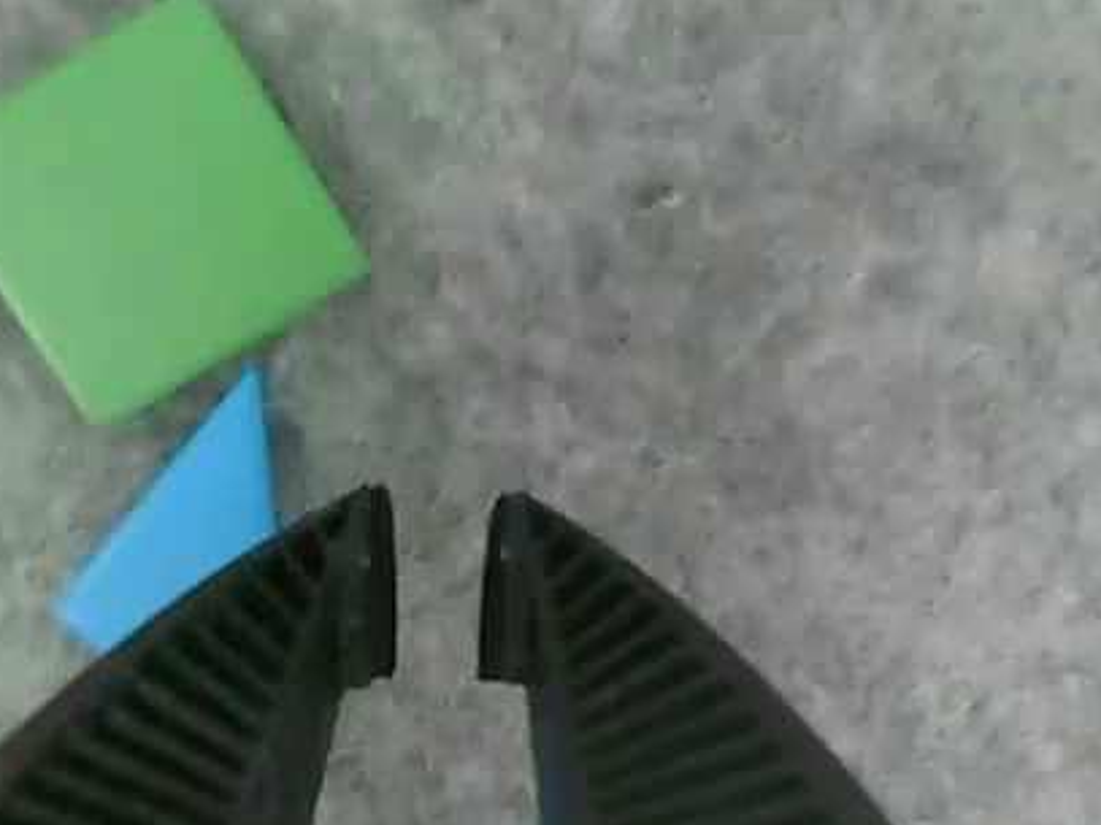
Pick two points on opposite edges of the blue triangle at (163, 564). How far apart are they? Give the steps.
True size ≈ 3.0 cm
Opposite edges: (91, 651), (267, 442)
Size in pixels = √((267 - 91)² + (651 - 442)²) = 273 px
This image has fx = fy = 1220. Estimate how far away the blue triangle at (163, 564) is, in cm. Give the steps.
Depth = focal length × true size / size in pixels = 1220 × 3.0 / 273 = 13.4 cm
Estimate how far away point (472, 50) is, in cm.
14.2
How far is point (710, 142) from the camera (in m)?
0.147
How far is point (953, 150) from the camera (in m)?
0.151
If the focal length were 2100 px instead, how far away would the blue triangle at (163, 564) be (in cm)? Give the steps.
Depth = focal length × true size / size in pixels = 2100 × 3.0 / 273 = 23.1 cm
